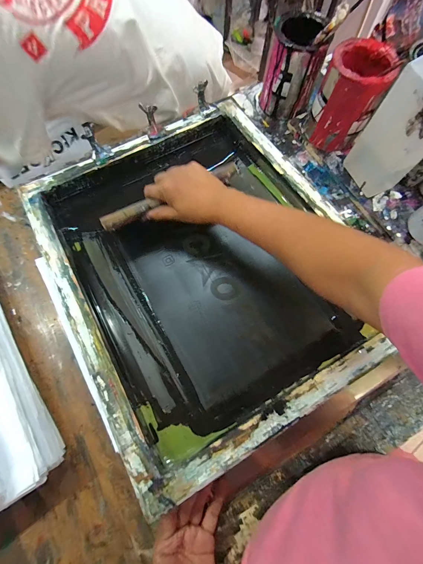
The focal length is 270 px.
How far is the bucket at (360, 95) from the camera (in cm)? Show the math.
Edge pixels: (382, 42), (312, 145)
True size ≈ 23.5 cm
Apparent size = √((382 - 312)² + (145 - 42)²) = 125 px
Depth = focal length · true size / apparent size = 270 · 23.5 / 125 = 50.8 cm
